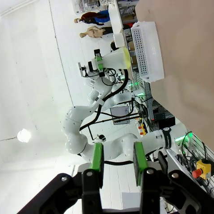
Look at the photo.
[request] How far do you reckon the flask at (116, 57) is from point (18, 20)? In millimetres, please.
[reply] ~4651 mm
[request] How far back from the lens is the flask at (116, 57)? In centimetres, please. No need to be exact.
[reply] Roughly 71 cm from the viewpoint.
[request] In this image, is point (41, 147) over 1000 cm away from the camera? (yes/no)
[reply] no
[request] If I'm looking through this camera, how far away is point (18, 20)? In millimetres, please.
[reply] About 3762 mm from the camera.
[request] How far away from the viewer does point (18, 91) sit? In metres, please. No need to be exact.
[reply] The depth is 4.38 m.
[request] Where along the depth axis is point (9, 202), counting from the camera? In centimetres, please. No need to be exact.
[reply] Maybe 259 cm.
